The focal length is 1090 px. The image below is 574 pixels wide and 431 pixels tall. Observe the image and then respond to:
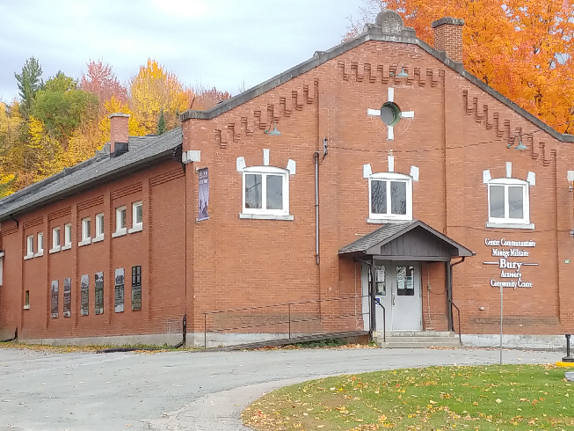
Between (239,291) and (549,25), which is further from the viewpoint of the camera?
(549,25)

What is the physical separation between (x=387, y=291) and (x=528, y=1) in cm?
1637

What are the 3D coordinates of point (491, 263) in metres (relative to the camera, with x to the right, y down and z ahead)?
(6.35, 1.49, 33.98)

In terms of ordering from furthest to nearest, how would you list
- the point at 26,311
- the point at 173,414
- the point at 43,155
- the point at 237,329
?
the point at 43,155 → the point at 26,311 → the point at 237,329 → the point at 173,414

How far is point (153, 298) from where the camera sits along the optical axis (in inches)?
1300

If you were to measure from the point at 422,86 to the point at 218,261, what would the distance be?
8725 mm

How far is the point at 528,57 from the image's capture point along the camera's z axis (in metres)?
41.9

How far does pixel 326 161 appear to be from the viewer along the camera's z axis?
3213cm

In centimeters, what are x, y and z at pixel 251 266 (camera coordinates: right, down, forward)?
(-100, 144, 3100)

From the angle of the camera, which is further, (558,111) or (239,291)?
(558,111)

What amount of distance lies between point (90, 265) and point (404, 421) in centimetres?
2520

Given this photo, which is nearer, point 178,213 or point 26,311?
point 178,213

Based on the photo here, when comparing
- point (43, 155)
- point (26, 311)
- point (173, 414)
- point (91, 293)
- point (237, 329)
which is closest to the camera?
point (173, 414)

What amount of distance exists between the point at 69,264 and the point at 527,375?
78.5ft

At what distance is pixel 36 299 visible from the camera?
43222mm

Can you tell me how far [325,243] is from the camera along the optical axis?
31.9 metres

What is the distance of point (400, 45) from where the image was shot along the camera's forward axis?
110ft

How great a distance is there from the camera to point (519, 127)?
1370 inches

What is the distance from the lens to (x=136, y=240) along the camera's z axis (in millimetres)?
34379

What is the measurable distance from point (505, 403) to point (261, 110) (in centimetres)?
1735

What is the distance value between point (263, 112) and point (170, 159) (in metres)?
3.08

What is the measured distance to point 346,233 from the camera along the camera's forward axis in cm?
3224

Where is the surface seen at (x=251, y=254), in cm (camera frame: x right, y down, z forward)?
(-100, 112, 3103)
